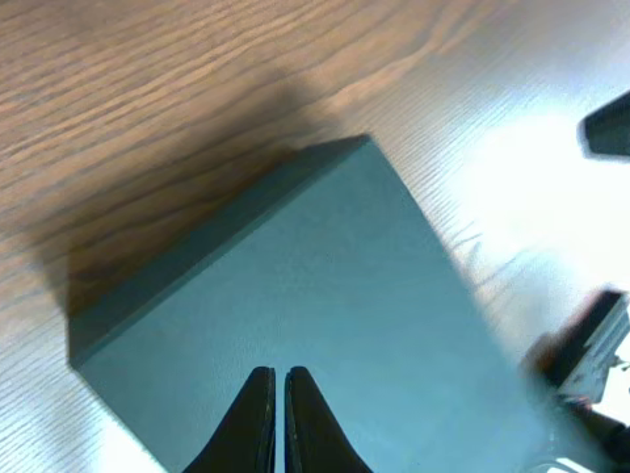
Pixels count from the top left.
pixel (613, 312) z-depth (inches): 23
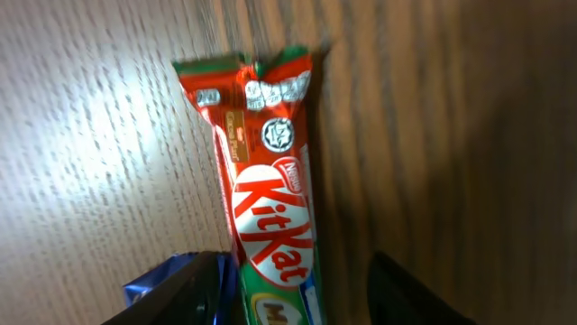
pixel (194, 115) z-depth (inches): 4
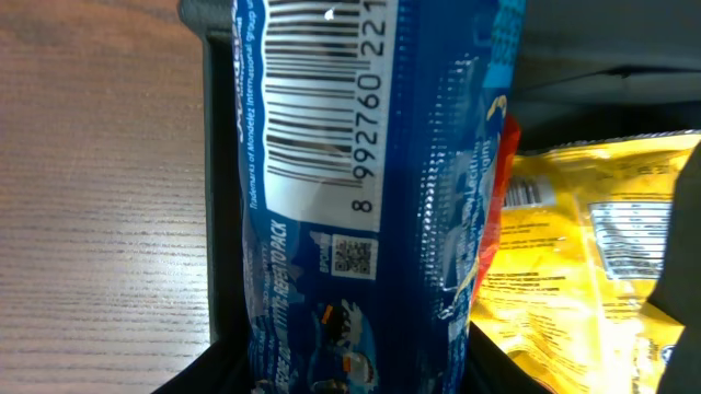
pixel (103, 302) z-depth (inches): 7
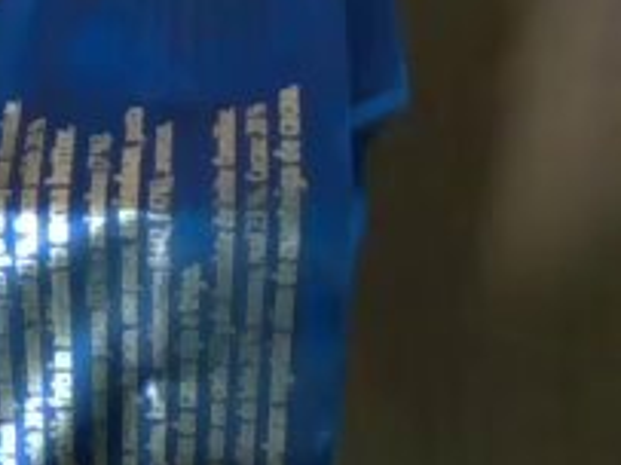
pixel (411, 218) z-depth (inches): 5
